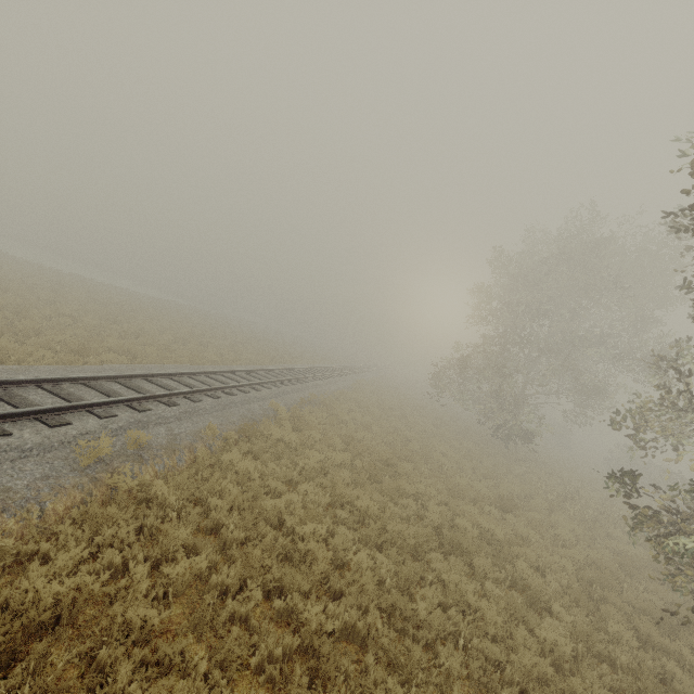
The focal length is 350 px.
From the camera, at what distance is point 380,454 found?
13047mm

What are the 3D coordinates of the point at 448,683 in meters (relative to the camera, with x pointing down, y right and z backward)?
(4.86, 1.46, -5.01)

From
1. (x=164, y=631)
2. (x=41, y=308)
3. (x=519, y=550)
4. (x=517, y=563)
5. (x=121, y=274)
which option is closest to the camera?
(x=164, y=631)

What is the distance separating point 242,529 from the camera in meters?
6.54

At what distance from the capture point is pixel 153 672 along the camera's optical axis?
397 cm

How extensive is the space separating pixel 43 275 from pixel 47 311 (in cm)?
1545

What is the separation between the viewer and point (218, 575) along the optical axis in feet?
17.0

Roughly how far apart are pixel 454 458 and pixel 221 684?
1535cm

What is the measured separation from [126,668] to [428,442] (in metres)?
16.7

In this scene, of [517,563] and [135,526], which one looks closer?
[135,526]

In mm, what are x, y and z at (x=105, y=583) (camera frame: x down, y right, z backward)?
(3225, -3284, -4723)

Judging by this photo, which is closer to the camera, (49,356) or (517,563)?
(517,563)

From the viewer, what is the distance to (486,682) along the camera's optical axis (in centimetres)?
535

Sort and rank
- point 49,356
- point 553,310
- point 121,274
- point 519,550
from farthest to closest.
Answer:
1. point 121,274
2. point 553,310
3. point 49,356
4. point 519,550

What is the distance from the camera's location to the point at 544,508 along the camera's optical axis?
14188 mm

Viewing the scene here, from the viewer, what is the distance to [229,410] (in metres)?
11.9

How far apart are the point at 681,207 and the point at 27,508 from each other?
38.1 ft

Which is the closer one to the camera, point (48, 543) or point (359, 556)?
point (48, 543)

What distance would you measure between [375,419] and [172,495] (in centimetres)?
1452

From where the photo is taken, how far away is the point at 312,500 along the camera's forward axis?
8.47m

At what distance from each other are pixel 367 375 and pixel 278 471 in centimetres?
3221

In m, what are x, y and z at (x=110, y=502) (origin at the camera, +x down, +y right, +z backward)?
(2.62, -3.99, -5.85)
